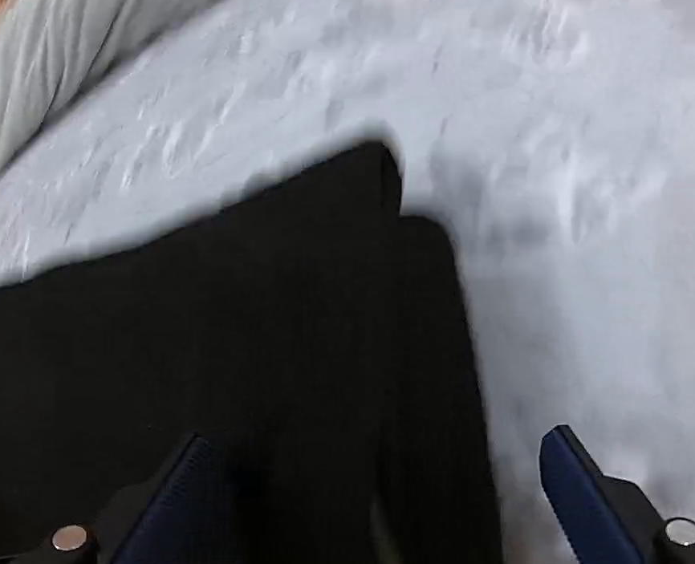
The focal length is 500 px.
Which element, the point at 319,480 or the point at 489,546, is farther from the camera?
the point at 319,480

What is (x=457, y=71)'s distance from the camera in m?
0.25

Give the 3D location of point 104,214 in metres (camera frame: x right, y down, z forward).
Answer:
(-0.200, -0.056, 0.369)

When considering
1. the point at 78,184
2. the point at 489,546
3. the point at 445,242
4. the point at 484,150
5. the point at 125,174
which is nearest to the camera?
the point at 489,546

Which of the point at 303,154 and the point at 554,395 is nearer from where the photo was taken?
the point at 554,395

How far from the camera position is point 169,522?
89mm

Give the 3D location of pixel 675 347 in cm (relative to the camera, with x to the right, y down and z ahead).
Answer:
(9.7, 1.9, 12.2)

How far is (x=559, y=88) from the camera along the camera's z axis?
0.685 feet

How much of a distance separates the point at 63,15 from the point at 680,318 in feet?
2.88

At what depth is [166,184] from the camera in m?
0.34

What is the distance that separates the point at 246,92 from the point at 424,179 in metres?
0.22

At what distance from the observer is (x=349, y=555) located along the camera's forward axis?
12.2cm

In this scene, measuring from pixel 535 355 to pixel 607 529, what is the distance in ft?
0.25

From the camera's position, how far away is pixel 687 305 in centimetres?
12.7

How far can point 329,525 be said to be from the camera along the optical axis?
0.420ft

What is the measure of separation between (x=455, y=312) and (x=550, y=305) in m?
0.03

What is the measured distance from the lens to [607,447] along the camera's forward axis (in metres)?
0.12

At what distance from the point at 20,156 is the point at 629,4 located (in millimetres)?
961

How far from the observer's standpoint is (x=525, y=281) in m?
0.16

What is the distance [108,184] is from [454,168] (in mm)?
331

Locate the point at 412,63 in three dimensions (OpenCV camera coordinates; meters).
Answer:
(0.038, -0.134, 0.280)

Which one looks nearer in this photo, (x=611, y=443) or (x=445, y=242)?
(x=611, y=443)

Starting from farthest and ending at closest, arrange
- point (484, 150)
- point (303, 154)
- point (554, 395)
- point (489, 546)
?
point (303, 154) → point (484, 150) → point (554, 395) → point (489, 546)
